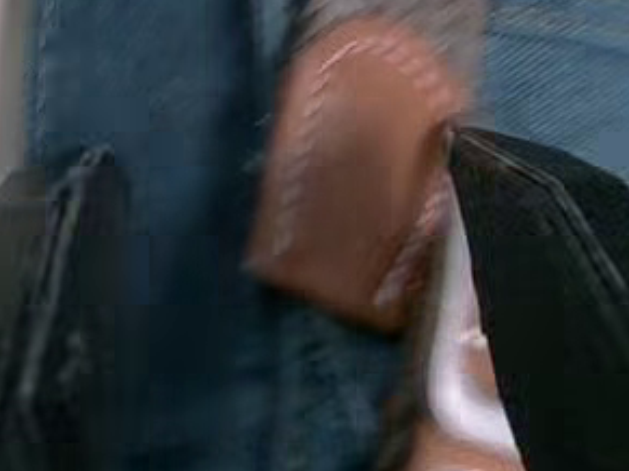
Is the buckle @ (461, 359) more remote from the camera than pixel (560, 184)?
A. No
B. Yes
B
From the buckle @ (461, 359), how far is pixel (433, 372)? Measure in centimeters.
0.4 cm
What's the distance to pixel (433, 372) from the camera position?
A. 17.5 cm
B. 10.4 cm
B
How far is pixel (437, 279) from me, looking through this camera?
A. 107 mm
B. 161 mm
A
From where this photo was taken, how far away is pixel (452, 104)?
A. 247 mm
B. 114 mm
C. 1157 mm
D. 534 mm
B
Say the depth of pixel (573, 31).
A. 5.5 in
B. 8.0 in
A
